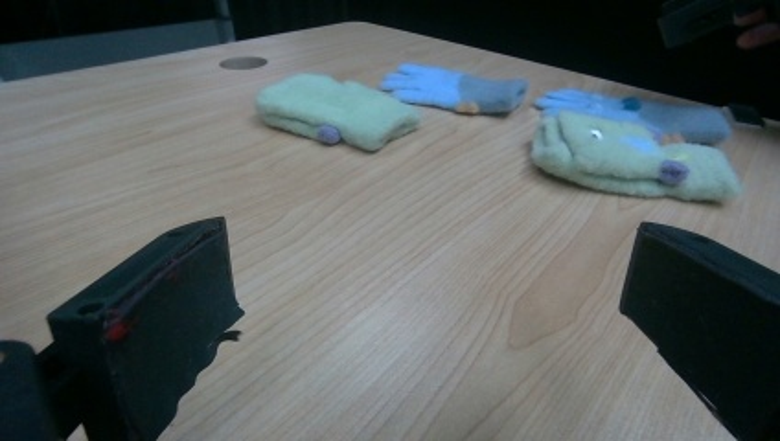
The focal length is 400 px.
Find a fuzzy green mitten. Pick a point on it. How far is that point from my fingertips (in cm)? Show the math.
Where the fingertips would meet: pixel (424, 247), depth ≈ 11.4 cm
Fuzzy green mitten: pixel (332, 111), depth ≈ 28.4 cm
Ahead = object depth − fingertip depth = 28.4 − 11.4 = 17.0 cm
Right of the fingertips ≈ -5.1 cm
Down from the fingertips ≈ -8.6 cm
Distance = √(ahead² + right² + down²) = √(17.0² + (-5.1)² + (-8.6)²) = 19.7 cm
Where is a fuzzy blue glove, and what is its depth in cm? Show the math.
Location: (453, 90)
Edges: (384, 80), (522, 100)
Span in the image = √((522 − 384)² + (100 − 80)²) = 139 px
Actual span ≈ 12.7 cm
Depth = focal length × actual span / span in the image = 400 × 12.7 / 139 = 36.5 cm
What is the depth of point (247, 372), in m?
0.140
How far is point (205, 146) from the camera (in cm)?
27.3
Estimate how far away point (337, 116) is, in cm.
28.0
